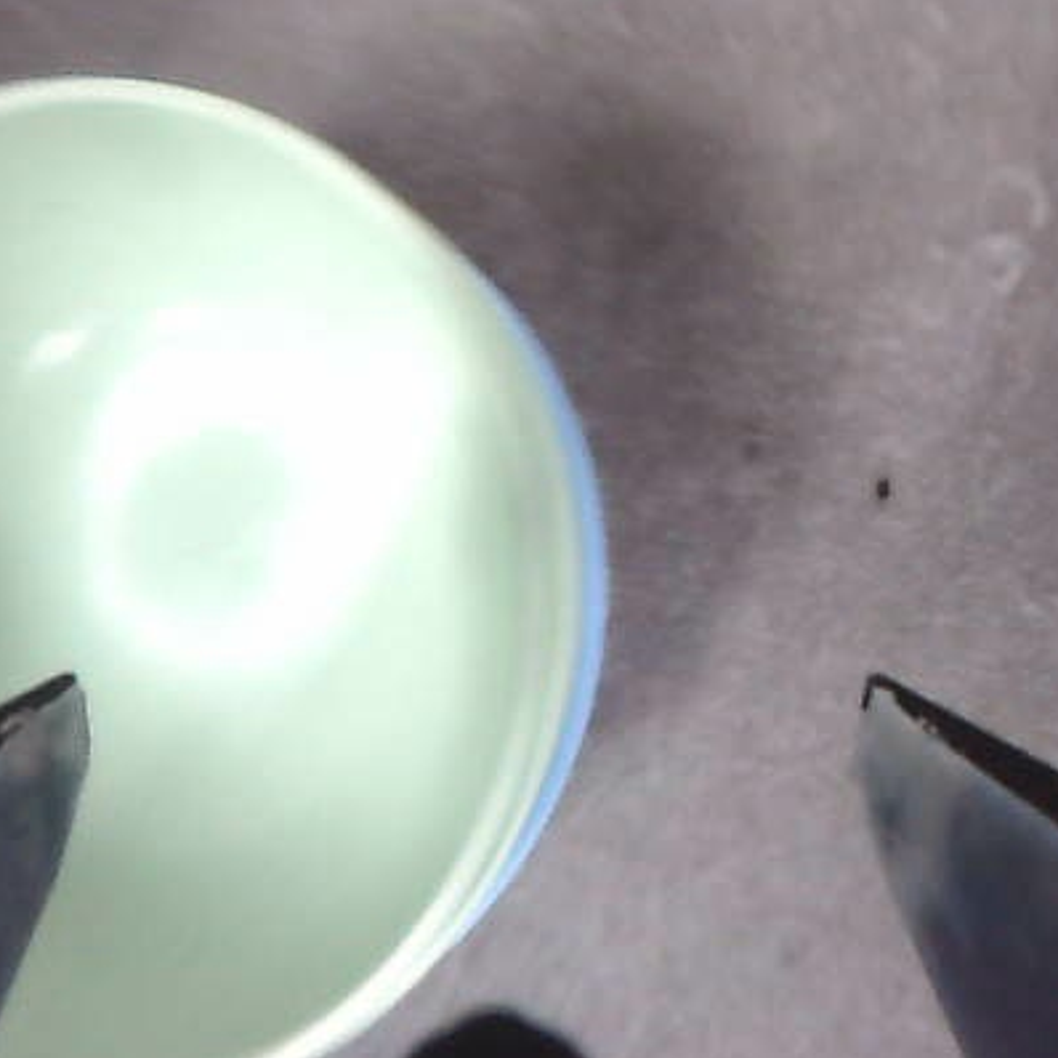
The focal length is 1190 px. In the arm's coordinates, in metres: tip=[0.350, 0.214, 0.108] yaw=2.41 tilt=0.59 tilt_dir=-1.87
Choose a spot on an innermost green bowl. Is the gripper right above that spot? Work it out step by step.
Innermost green bowl: pixel (91, 384)
Spot straight below the gripper: (549, 697)
Error right in the image ≈ -0.097 m
Error up in the image ≈ 0.058 m
Image right, in the arm's axes = (cos(yaw), sin(yaw)) = (cos(2.41), sin(2.41)) = (-0.744, 0.668)
Image up, in the arm's axes = (-sin(yaw), cos(yaw)) = (-0.668, -0.744)
Move = error right × image right + error up × image up = -0.097 × (-0.744, 0.668) + 0.058 × (-0.668, -0.744) = (0.033, -0.108) m
Target = tip + move = (0.350, 0.214) + (0.033, -0.108) = (0.383, 0.106) m
Distance to move = √(0.033² + (-0.108)²) = 0.113 m
Lined up (within 0.02 m)? 0.113 ≥ 0.02, so no
